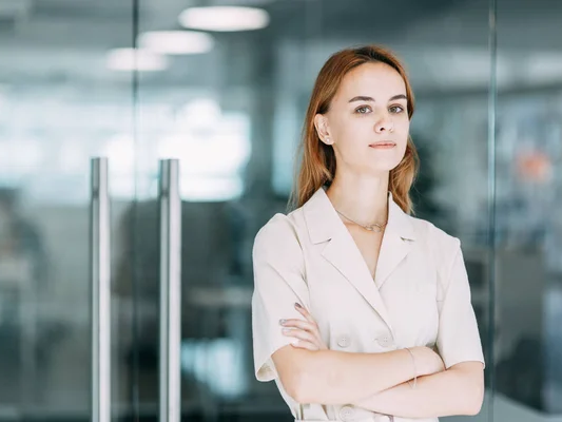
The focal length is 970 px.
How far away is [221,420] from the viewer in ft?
12.3

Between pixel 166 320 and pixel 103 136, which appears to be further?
pixel 103 136

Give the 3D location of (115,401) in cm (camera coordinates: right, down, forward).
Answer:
(-63, 72, 368)

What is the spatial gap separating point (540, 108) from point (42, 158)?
1954mm

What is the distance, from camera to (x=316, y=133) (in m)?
2.32

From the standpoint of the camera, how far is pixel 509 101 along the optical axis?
387cm

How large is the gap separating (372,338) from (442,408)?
0.72ft

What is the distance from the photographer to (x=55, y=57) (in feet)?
11.7

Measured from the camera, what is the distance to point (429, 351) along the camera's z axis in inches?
85.3

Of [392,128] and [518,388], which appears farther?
[518,388]

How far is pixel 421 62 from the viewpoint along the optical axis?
3.83m

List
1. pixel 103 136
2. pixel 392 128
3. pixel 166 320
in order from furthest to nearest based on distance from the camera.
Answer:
pixel 103 136 > pixel 166 320 > pixel 392 128

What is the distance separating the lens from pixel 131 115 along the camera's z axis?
3613mm

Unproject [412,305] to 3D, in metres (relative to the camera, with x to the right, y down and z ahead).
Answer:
(0.30, 0.21, 2.19)

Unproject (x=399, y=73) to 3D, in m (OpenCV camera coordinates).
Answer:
(0.27, -0.32, 2.24)

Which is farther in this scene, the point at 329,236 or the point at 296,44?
the point at 296,44

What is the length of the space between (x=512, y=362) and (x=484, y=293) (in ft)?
1.02

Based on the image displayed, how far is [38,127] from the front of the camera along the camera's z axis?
3.54 metres

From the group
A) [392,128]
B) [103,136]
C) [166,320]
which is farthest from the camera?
[103,136]

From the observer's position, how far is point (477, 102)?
12.7 feet

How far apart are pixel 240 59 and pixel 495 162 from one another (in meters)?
1.10

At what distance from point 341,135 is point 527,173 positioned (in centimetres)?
188

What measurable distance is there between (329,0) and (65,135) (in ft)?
3.70
